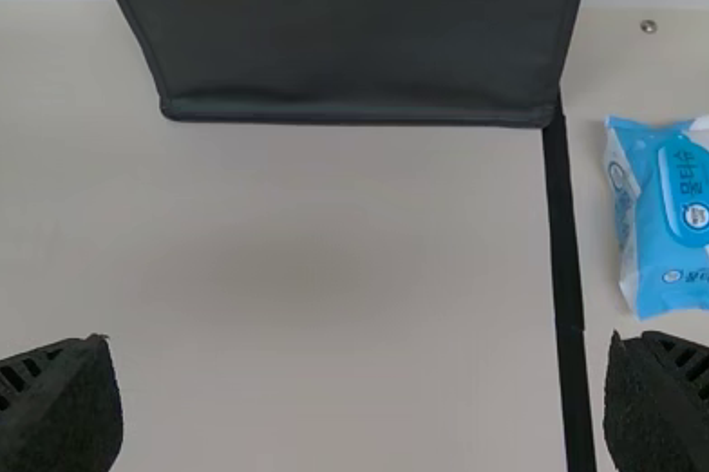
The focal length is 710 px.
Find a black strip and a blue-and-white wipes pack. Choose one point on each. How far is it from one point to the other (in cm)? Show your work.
Black strip: pixel (559, 187), depth: about 51.6 cm
Blue-and-white wipes pack: pixel (691, 255), depth: about 44.1 cm
Gap across the image: about 8.7 cm
Depth gap = 51.6 - 44.1 = 7.5 cm
Total distance = sqrt(gap across the image^2 + depth gap^2) = sqrt(8.7^2 + 7.5^2) = 11.5 cm
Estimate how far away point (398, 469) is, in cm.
42.9
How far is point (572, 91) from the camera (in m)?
0.553
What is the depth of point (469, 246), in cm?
49.4
